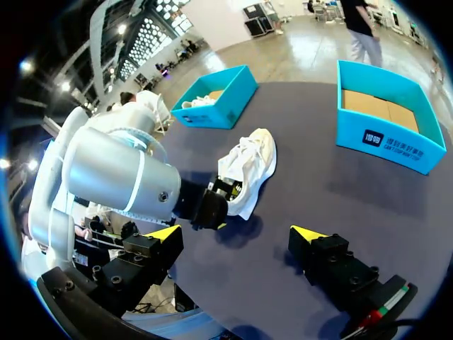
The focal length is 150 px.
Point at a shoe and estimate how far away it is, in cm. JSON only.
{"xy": [249, 164], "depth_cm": 36.1}
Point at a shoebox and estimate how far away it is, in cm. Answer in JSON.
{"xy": [233, 85], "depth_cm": 53.7}
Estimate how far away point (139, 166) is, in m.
0.169
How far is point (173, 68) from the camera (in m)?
5.802
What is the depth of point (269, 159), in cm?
40.9
